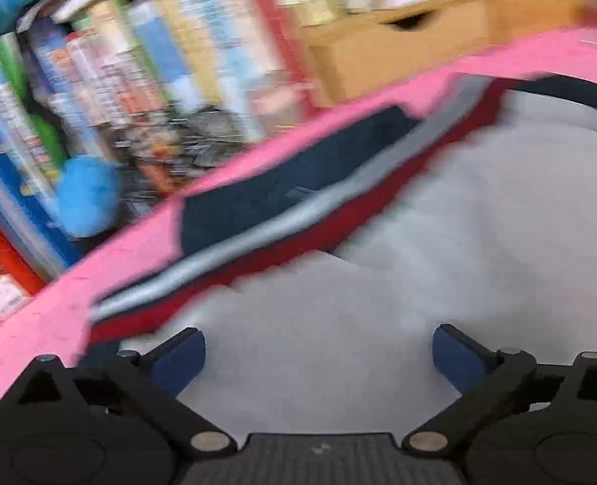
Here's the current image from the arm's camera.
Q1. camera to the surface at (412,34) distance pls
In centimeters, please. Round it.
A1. 34 cm

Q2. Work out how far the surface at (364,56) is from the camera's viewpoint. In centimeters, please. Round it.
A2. 34 cm

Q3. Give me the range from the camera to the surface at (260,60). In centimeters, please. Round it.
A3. 35 cm

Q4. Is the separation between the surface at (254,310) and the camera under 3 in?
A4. Nope

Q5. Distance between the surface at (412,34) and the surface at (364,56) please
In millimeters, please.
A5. 62 mm

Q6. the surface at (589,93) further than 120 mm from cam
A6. Yep

